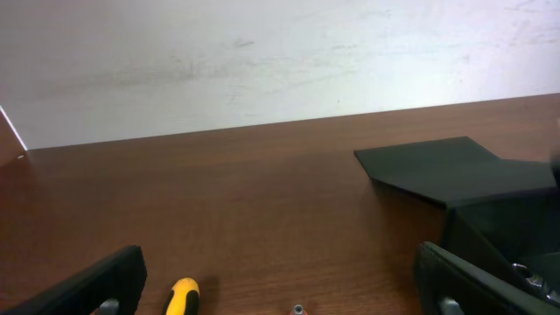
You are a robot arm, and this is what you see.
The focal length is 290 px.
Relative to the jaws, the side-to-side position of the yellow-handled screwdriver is 8.2 cm left.
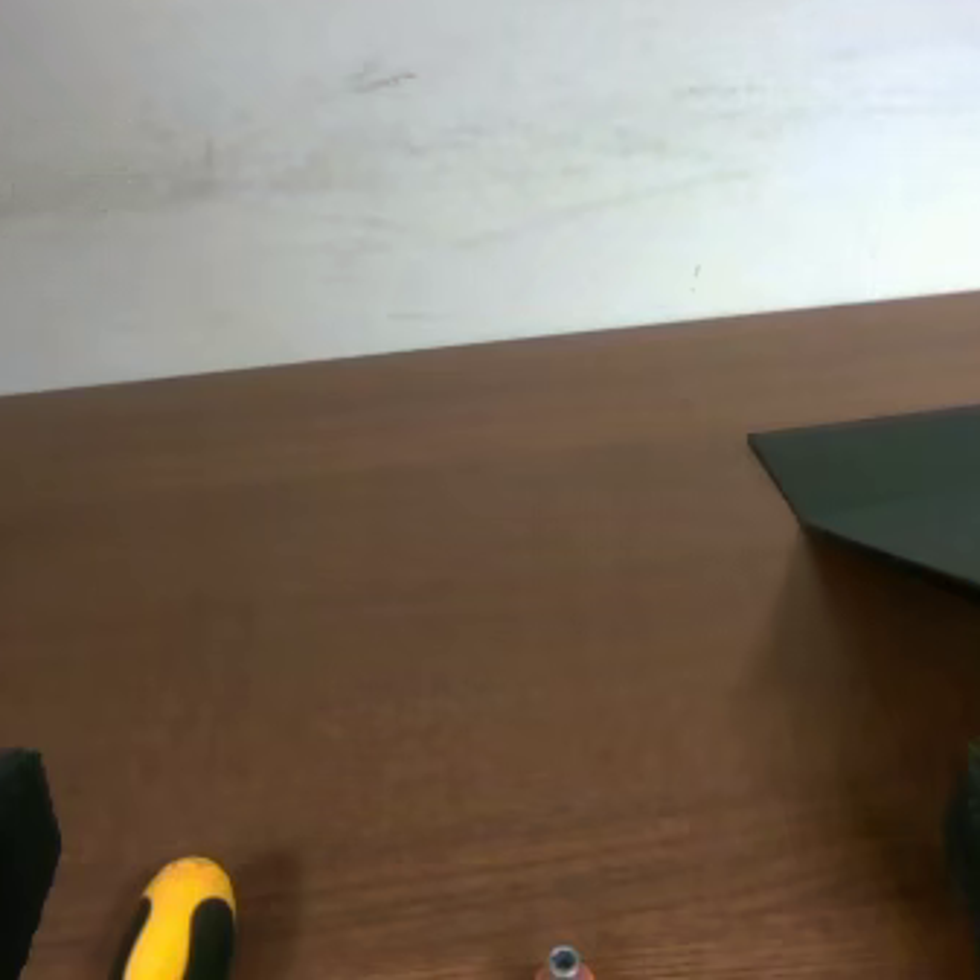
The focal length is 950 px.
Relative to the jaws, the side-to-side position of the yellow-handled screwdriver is 7.9 cm left.
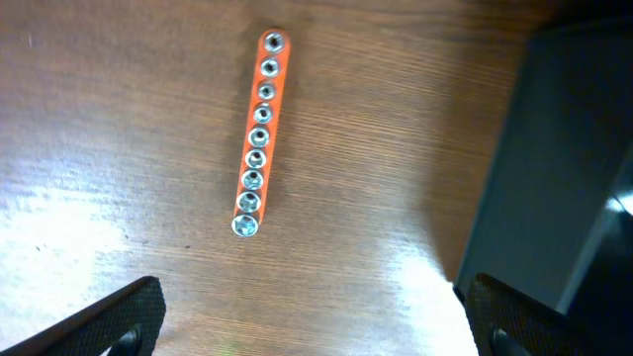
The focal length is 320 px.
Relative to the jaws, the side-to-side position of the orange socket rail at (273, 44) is 2.3 cm left.
